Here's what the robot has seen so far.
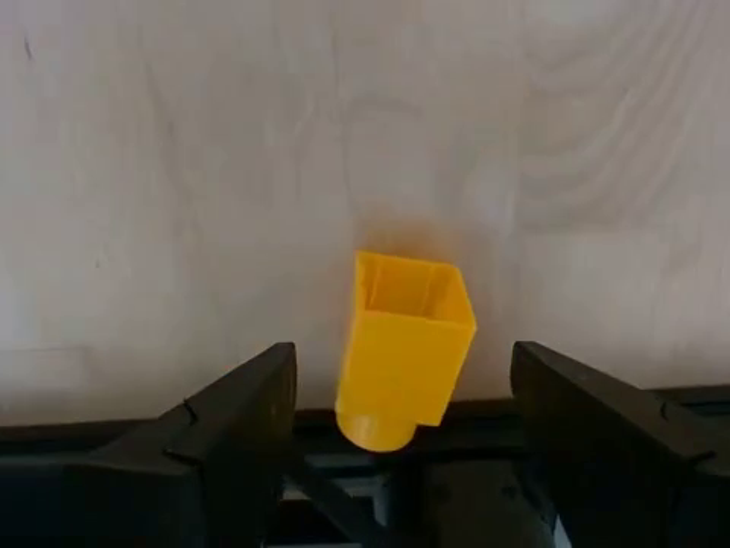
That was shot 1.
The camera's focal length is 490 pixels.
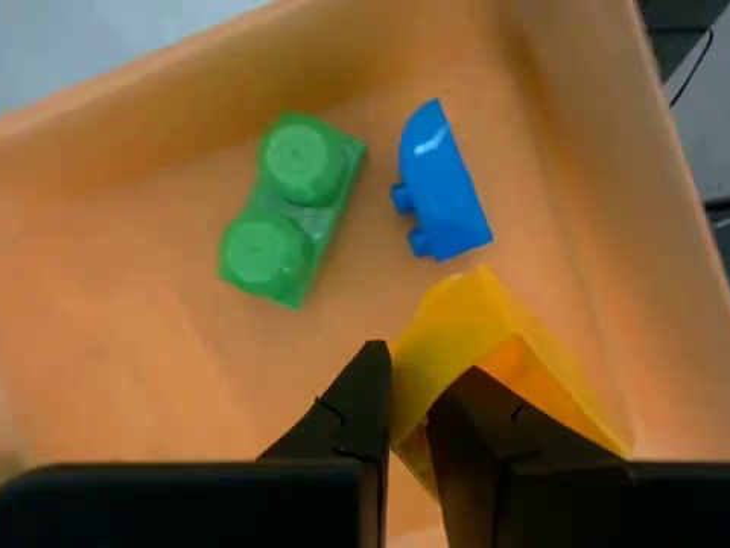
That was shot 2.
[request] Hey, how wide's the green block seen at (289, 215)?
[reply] 3.2 cm
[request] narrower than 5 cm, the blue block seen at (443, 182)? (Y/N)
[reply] Y
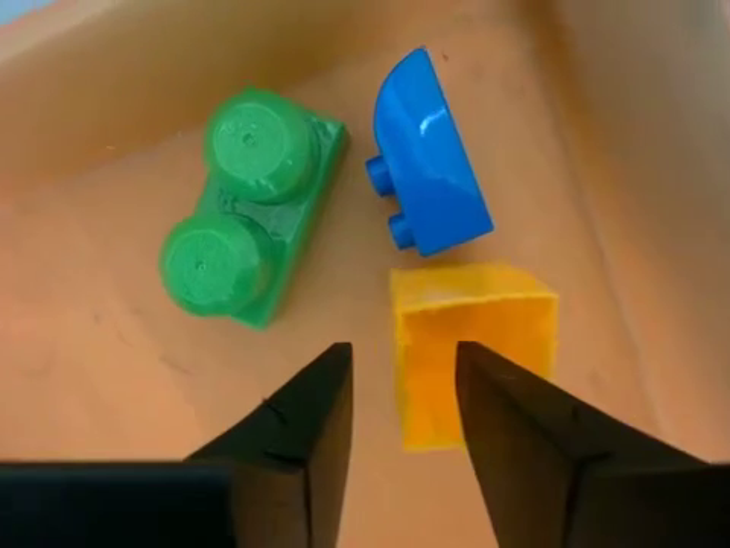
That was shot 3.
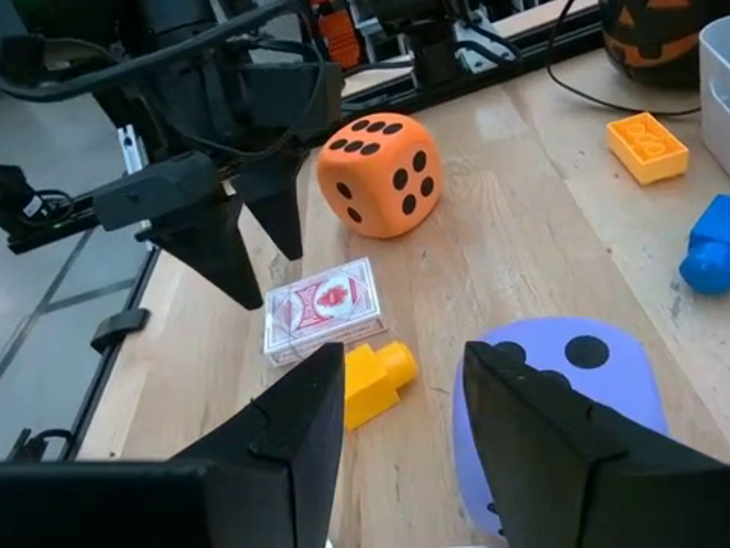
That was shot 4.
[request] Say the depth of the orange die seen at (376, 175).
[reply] 38.3 cm
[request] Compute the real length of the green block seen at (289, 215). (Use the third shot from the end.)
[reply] 5.8 cm
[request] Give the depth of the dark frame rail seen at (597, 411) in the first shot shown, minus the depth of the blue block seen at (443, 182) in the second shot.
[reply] -8.1 cm
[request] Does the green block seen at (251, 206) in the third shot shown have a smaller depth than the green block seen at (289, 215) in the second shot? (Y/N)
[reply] Y
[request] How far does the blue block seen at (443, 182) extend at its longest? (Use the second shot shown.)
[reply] 4.5 cm
